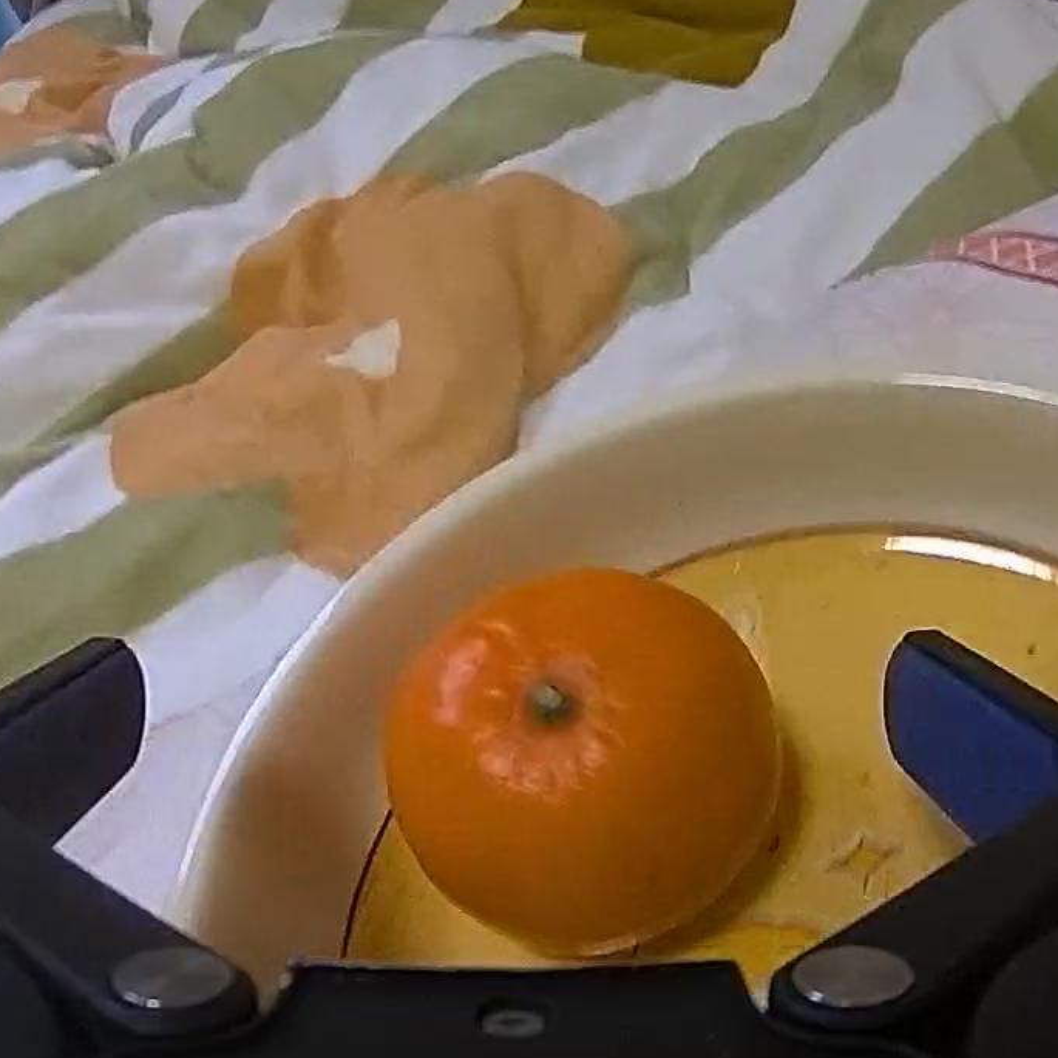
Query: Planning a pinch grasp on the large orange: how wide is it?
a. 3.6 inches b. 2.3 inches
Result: b. 2.3 inches
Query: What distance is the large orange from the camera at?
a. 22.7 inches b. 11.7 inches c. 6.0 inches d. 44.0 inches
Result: c. 6.0 inches
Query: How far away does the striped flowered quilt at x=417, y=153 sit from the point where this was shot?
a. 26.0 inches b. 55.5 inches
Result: a. 26.0 inches
